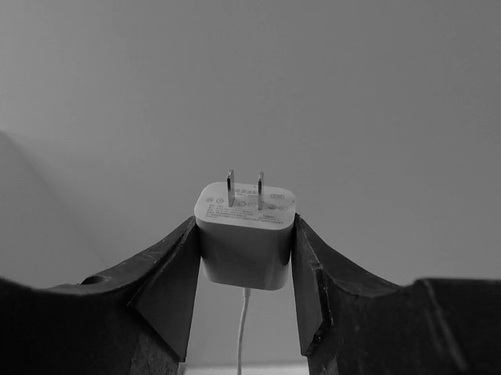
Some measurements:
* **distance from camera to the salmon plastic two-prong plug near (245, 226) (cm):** 12
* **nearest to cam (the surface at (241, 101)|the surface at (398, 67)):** surface at (398, 67)
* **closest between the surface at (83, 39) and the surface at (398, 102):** surface at (398, 102)
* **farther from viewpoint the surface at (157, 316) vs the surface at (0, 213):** surface at (0, 213)
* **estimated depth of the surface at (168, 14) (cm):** 47
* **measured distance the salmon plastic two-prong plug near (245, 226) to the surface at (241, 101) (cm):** 42
